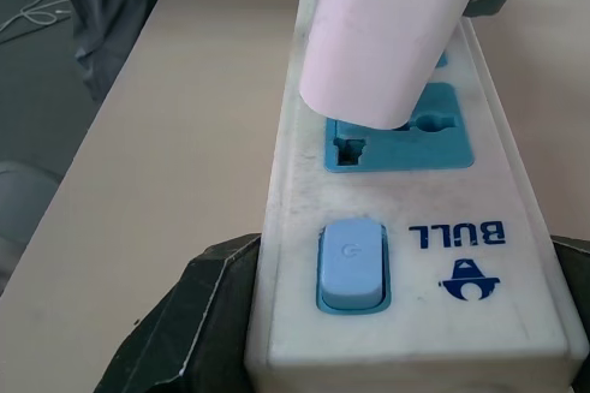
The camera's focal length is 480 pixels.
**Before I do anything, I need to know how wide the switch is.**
About 1.2 cm

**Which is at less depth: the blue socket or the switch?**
The switch

